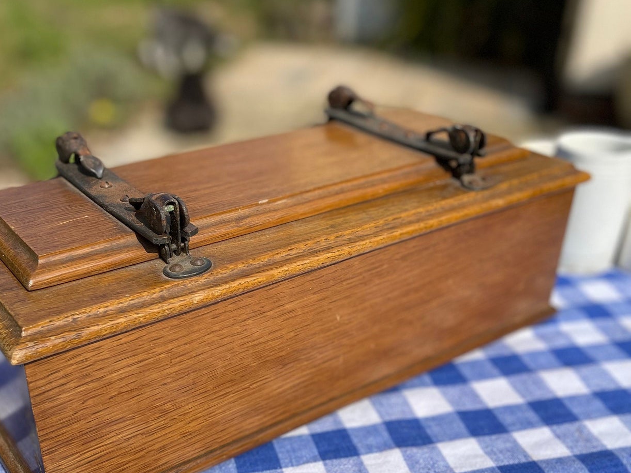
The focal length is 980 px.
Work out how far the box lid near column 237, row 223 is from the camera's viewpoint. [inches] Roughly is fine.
17in
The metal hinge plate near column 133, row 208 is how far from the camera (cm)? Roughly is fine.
43cm
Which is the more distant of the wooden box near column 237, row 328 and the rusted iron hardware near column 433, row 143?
the rusted iron hardware
